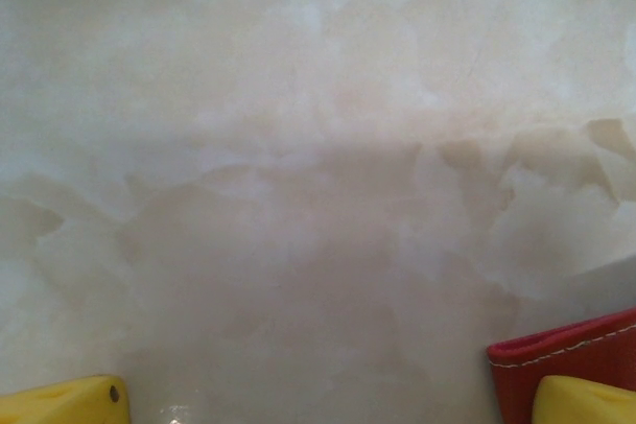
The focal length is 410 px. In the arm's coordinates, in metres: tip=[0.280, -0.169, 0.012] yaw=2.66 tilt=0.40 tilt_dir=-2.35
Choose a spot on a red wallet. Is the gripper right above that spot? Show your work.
Red wallet: pixel (618, 350)
Where the gripper would land: (329, 387)
Gap right in the picture ≈ 0.066 m
Gap up in the picture ≈ 0.011 m
Picture right, in the arm's axes = (cos(yaw), sin(yaw)) = (cos(2.66), sin(2.66)) = (-0.886, 0.463)
Picture up, in the arm's axes = (-sin(yaw), cos(yaw)) = (-0.463, -0.886)
Move = gap right · picture right + gap up · picture up = 0.066 · (-0.886, 0.463) + 0.011 · (-0.463, -0.886) = (-0.064, 0.021) m
New position = tip + move = (0.280, -0.169) + (-0.064, 0.021) = (0.216, -0.148) m
Distance to move = √((-0.064)² + 0.021²) = 0.067 m
Lined up (within 0.02 m)? 0.067 ≥ 0.02, so no
